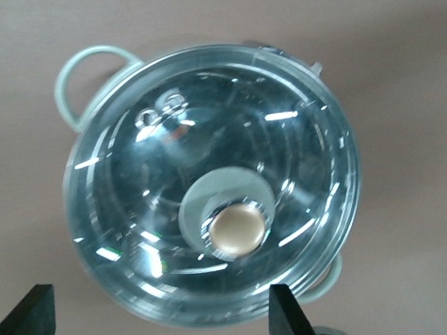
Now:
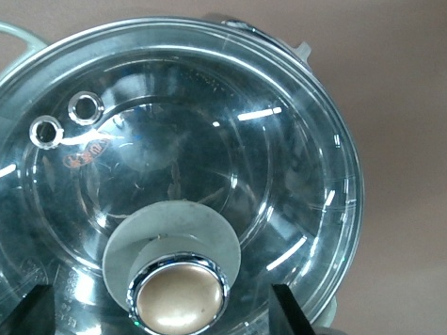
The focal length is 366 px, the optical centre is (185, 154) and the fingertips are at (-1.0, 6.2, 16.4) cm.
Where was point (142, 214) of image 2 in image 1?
[210, 175]
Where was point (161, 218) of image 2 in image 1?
[223, 178]
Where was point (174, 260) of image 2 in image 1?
[236, 201]
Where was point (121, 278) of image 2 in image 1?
[194, 220]
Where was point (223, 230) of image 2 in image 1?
[263, 189]
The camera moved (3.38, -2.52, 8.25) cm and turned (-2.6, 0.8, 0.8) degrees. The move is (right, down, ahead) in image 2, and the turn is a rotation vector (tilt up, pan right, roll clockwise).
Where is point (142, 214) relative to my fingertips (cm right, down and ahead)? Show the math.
Same point in image 1: (210, 175)
Lens distortion: small
With the camera's turn undone = (210, 175) rotated by (2.6, -0.8, -0.8) degrees = (205, 158)
Parallax in x = 205 - 142 = 63 px
Pixels from centre = 205 - 185 = 20 px
Depth = (focal length · move right - pixels from centre · move ahead) / parallax = (366 · 3.38 - 20 · 8.25) / 63 = (1237.08 - 165) / 63 = 1072.08 / 63 = 17.0 cm
Right of the camera = (x - centre x) · depth / focal length = (142 - 185) · 17.0 / 366 = -2.0 cm
Down from the camera = (y - centre y) · depth / focal length = (214 - 154) · 17.0 / 366 = 2.8 cm
From the fingertips = (right, down, depth) - fingertips = (-2.0, 2.8, 17.0) - (-1.0, 6.2, 16.4) = (-1.0, -3.4, 0.6) cm
Between the fingers? no
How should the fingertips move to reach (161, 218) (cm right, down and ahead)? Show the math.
Same point in image 1: (223, 178)
Lens distortion: small
With the camera's turn undone = (223, 178) rotated by (2.6, -0.8, -0.8) degrees = (218, 161)
Parallax in x = 218 - 161 = 57 px
Pixels from centre = 218 - 185 = 33 px
Depth = (focal length · move right - pixels from centre · move ahead) / parallax = (366 · 3.38 - 33 · 8.25) / 57 = (1237.08 - 272.25) / 57 = 964.83 / 57 = 16.9 cm
Right of the camera = (x - centre x) · depth / focal length = (161 - 185) · 16.9 / 366 = -1.1 cm
Down from the camera = (y - centre y) · depth / focal length = (218 - 154) · 16.9 / 366 = 3.0 cm
From the fingertips = (right, down, depth) - fingertips = (-1.1, 3.0, 16.9) - (-1.0, 6.2, 16.4) = (-0.1, -3.2, 0.5) cm
Between the fingers? no
